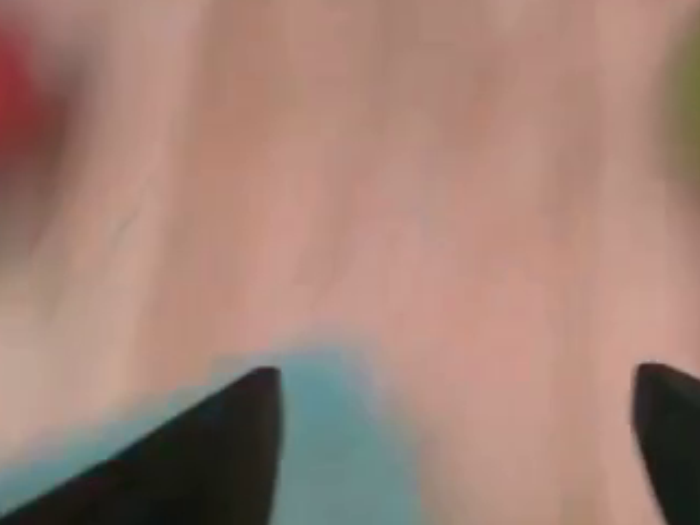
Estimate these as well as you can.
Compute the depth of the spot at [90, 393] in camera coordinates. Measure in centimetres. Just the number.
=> 32.2
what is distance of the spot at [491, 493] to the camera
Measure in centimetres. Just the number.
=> 26.0
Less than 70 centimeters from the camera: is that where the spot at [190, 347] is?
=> yes
